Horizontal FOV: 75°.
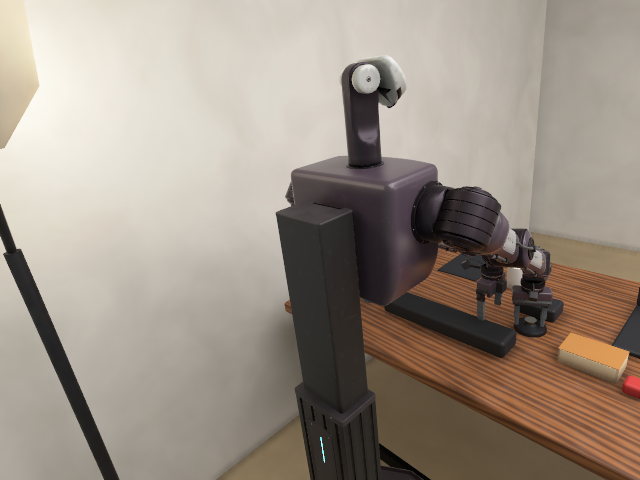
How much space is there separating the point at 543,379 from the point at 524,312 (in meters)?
0.326

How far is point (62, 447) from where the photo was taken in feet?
4.475

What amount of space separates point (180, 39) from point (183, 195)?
1.669 feet

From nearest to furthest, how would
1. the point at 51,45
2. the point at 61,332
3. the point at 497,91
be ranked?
the point at 51,45 < the point at 61,332 < the point at 497,91

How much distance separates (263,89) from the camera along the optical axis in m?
1.599

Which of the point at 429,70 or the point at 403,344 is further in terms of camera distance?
the point at 429,70

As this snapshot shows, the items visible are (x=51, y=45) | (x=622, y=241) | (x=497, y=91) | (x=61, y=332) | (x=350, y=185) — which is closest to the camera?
(x=350, y=185)

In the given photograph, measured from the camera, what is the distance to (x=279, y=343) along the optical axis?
193.5 centimetres

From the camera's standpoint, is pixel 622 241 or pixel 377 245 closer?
pixel 377 245

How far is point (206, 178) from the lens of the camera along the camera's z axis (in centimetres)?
151.4

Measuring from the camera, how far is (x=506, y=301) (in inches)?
60.99

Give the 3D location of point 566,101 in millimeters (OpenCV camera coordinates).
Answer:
(1946, -1093, 3284)

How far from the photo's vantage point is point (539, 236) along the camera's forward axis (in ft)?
12.269

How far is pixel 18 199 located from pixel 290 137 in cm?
97.2

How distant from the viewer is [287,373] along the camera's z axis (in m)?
2.013

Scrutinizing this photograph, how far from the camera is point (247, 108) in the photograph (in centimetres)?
156.9

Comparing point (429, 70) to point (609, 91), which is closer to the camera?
point (429, 70)

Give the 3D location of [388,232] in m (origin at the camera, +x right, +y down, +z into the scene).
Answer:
(0.126, -0.014, 0.768)

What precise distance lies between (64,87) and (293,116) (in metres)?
0.827

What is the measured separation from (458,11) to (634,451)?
2263 millimetres

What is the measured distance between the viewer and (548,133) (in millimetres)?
3458

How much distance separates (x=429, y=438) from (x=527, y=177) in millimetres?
2471

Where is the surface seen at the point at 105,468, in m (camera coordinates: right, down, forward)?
(-0.606, 0.646, 1.176)
